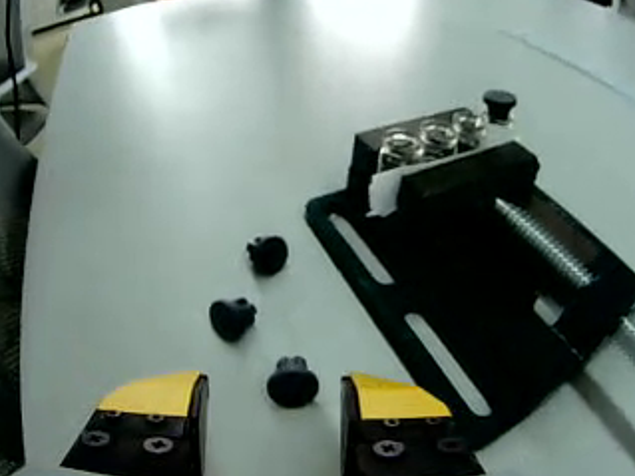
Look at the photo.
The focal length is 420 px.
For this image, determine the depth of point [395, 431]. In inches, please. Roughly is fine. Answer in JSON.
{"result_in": 3}
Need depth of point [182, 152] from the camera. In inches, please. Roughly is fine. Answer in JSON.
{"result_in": 11}
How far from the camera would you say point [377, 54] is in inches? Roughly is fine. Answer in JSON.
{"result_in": 16}
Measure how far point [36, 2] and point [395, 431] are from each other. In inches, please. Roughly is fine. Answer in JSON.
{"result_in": 179}
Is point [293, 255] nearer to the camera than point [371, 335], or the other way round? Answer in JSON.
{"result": "point [371, 335]"}
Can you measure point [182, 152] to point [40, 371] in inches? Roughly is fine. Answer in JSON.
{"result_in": 7}
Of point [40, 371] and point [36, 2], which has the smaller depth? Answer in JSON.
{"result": "point [40, 371]"}
